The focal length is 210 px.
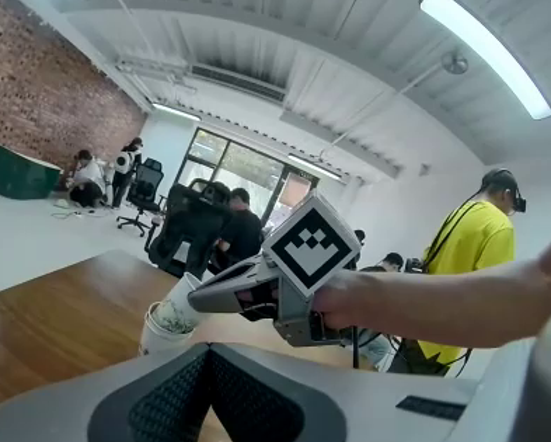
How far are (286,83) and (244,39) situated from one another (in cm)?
90.6

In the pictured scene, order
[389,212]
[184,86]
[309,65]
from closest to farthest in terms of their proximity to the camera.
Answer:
[309,65], [184,86], [389,212]

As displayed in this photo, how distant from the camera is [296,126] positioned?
3.663 metres

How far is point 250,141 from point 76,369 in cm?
511.9

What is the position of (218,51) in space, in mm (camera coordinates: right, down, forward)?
(-654, -2426, 2503)

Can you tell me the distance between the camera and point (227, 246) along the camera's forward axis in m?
1.778

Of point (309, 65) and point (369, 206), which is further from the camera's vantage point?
point (369, 206)

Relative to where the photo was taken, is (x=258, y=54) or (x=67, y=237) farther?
(x=258, y=54)

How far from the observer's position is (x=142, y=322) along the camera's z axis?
0.334 m

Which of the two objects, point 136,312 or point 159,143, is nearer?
point 136,312

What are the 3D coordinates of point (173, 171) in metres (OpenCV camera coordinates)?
(-2.352, -1.206, 4.530)

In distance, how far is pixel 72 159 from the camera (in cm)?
267.7

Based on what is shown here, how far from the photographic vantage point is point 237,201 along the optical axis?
76.53 inches

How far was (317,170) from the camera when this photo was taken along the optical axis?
508.0 cm

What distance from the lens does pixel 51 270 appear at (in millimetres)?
1028

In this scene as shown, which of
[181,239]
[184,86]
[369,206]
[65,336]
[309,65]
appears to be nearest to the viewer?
[65,336]

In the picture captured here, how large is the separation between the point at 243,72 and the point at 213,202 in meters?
2.646

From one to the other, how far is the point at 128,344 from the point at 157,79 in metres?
4.357

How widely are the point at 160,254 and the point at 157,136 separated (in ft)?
14.311

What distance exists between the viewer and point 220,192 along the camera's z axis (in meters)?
1.495

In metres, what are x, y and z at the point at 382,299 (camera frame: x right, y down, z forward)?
(0.112, 0.077, 0.211)

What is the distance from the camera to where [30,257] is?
0.949 m

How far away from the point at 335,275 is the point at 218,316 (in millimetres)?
421
